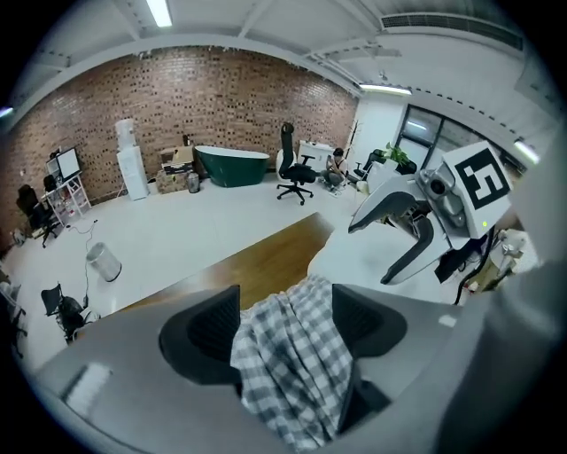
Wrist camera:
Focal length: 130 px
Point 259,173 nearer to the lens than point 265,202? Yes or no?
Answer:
no
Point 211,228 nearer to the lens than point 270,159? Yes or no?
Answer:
yes
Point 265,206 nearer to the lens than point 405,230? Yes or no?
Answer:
yes
